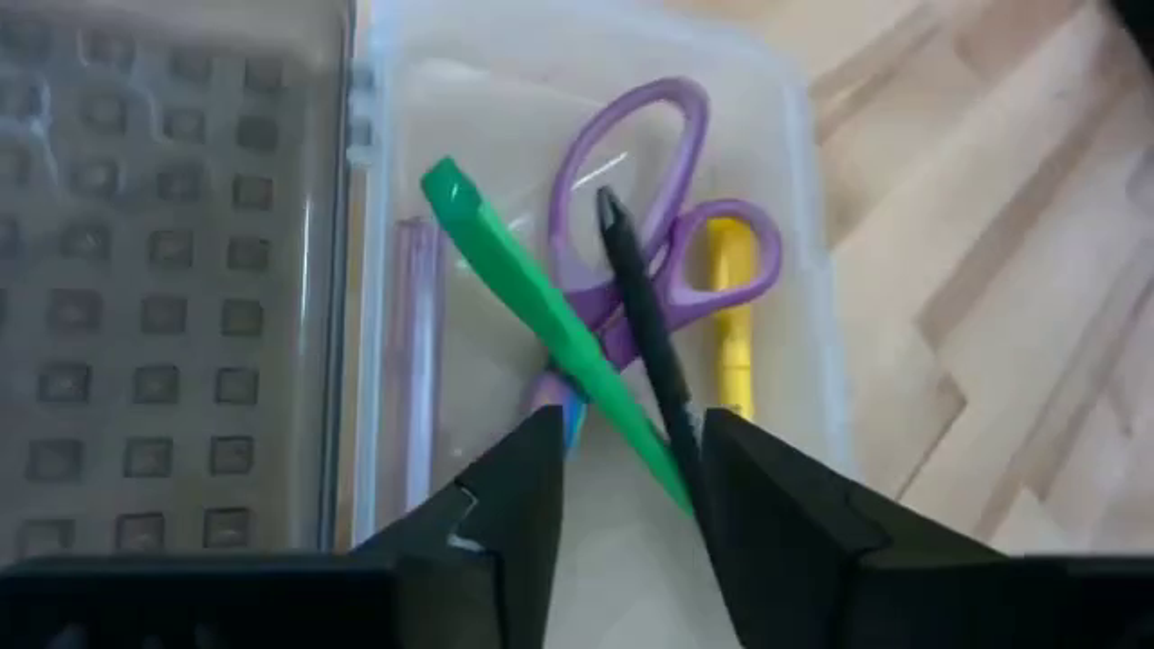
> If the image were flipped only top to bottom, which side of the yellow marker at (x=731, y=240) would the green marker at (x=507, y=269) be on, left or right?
left
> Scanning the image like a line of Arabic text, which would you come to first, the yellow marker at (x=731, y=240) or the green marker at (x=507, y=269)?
the yellow marker
